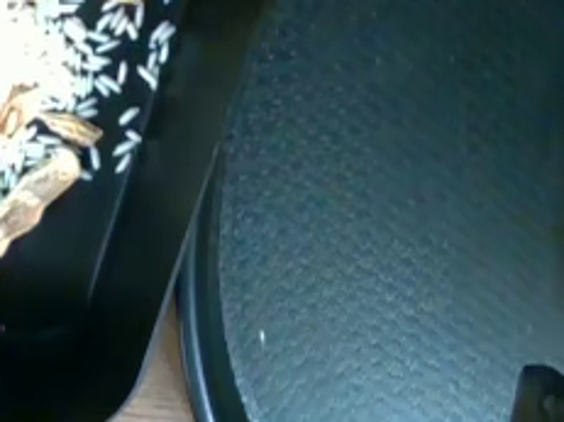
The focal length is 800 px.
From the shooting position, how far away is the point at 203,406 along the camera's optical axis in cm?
23.5

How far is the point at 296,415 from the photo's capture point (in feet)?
0.869

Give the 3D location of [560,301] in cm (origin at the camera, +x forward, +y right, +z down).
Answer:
(28.5, 9.5, 3.0)

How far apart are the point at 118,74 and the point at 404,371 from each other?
0.138 metres

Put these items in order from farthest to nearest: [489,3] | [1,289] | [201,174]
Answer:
[489,3], [1,289], [201,174]

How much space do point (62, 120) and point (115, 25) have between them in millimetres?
30

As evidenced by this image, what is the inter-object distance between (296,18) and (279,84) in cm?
2.0

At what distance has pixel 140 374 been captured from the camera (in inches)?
7.72

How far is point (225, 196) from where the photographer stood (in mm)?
233

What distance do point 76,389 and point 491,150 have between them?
5.74 inches

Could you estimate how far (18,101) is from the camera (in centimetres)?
20.4

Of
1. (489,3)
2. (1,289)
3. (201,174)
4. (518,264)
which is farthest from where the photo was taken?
(518,264)

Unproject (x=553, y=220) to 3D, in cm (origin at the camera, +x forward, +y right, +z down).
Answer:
(27.4, 9.0, 0.3)

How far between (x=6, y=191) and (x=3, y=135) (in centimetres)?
1.6

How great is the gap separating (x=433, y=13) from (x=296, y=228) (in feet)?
0.251

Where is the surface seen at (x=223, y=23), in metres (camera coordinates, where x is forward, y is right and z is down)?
(0.201, -0.015, -0.049)

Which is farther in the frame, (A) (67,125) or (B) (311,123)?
(B) (311,123)

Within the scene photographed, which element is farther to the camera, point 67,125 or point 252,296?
point 252,296

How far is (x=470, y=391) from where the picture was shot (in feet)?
0.935

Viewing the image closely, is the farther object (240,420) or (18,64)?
(240,420)

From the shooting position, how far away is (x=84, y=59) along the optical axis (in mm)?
208

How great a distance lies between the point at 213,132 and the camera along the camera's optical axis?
19.4 centimetres

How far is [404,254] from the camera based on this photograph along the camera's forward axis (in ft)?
0.852
